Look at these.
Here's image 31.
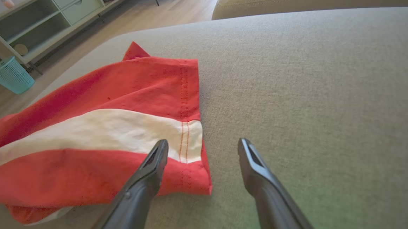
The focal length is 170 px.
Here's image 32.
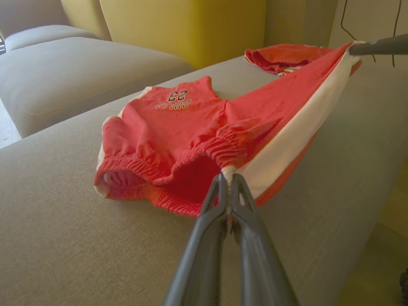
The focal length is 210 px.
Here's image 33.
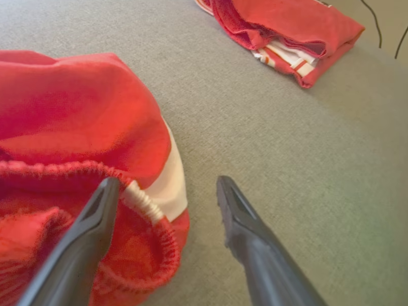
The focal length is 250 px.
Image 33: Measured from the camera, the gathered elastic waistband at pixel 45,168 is 86 mm away.
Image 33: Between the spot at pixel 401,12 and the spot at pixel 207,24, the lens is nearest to the spot at pixel 207,24.
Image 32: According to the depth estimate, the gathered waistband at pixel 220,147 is 117 mm from the camera.
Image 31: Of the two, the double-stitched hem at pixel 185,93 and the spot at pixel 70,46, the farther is the spot at pixel 70,46.
